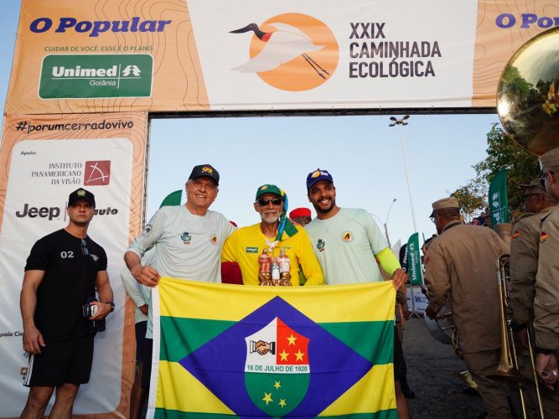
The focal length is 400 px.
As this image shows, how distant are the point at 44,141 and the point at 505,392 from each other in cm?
575

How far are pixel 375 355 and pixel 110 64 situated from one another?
15.4ft

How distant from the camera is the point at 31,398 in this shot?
10.6 feet

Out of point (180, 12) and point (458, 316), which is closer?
point (458, 316)

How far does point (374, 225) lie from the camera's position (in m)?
3.86

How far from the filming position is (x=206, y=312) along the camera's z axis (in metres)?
3.18

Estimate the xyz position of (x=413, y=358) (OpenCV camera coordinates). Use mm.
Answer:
(2508, 2784, 7517)

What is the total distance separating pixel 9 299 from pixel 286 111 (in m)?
4.04

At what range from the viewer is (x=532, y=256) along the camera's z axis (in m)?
3.05

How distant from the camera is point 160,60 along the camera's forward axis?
5235 mm

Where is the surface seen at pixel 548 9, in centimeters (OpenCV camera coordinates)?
(358, -266, 536)

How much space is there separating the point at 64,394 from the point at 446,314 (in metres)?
3.80

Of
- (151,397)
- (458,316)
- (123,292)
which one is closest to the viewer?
(151,397)

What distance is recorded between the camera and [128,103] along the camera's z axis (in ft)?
16.8

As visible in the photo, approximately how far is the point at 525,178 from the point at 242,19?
55.4 ft

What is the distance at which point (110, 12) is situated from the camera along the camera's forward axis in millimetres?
5345

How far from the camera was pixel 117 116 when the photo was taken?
5.11 metres

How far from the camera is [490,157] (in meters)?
25.6

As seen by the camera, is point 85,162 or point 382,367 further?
point 85,162

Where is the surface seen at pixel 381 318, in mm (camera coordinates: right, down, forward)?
(831, 890, 3266)

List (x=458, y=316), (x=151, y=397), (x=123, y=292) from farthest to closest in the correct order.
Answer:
1. (x=123, y=292)
2. (x=458, y=316)
3. (x=151, y=397)

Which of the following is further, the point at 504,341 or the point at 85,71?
the point at 85,71

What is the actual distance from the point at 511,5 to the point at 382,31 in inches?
69.9
